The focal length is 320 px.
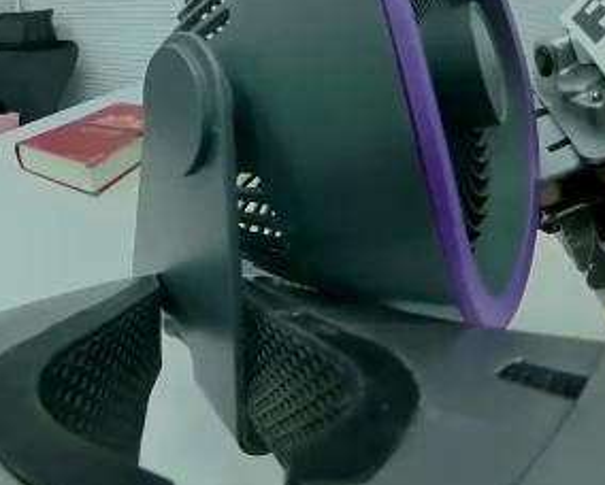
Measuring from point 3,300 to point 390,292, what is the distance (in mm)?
322

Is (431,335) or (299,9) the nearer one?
(299,9)

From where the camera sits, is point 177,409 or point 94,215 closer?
point 177,409

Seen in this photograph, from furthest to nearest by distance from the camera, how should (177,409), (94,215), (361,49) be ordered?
(94,215) > (177,409) > (361,49)

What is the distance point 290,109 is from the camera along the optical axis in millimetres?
70

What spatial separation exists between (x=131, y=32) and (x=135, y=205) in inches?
35.55

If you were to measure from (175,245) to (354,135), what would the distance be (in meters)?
0.06

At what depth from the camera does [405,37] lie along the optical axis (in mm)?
55

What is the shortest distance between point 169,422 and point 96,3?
129.2 cm

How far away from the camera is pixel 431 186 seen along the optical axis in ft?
0.22

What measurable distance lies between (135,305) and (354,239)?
0.06m

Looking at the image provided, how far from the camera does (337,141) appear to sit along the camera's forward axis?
0.07 m

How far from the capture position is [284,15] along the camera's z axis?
2.37 inches

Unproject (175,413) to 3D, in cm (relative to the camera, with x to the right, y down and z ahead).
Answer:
(-7.9, 12.6, 22.0)

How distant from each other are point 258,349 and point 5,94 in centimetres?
135.1

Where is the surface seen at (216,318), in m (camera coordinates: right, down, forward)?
(-0.024, 0.023, 0.096)

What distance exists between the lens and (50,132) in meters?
0.40

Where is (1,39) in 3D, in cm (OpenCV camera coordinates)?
(-113.5, -71.8, 69.3)

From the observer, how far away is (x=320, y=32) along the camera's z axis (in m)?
0.06

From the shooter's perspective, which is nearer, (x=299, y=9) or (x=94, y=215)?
(x=299, y=9)

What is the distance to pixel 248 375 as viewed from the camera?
4.00 inches

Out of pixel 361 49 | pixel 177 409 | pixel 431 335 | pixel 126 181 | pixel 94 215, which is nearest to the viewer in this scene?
pixel 361 49

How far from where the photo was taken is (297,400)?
3.52 inches
